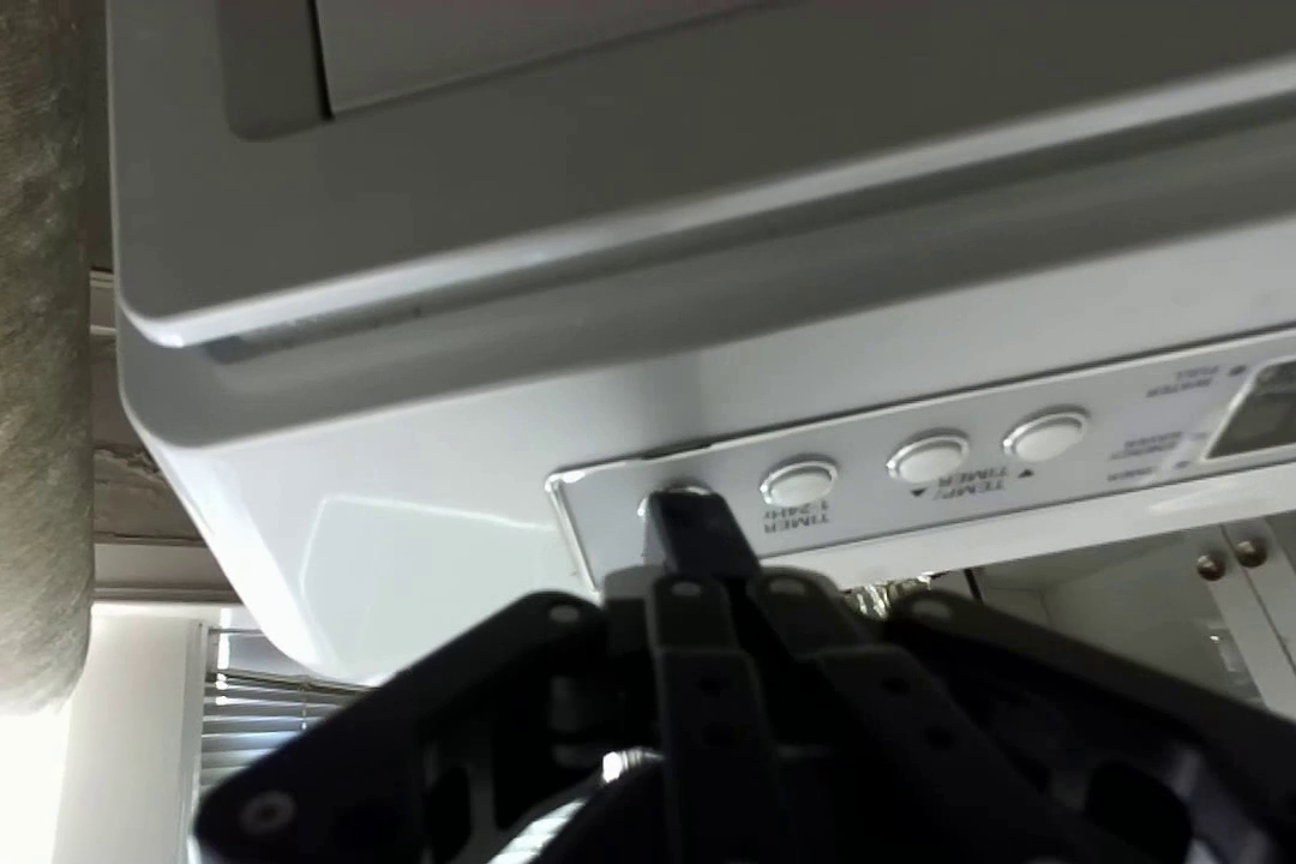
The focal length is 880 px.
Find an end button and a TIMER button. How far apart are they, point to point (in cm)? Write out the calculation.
End button: at (648, 504), depth: about 16.8 cm
TIMER button: at (801, 484), depth: about 17.9 cm
Offset across the image: about 3.2 cm
Depth offset = 17.9 - 16.8 = 1.1 cm
Total distance = sqrt(offset across the image^2 + depth offset^2) = sqrt(3.2^2 + 1.1^2) = 3.4 cm
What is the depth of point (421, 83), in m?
0.153
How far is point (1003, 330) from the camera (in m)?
0.152
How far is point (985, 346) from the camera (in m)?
0.154
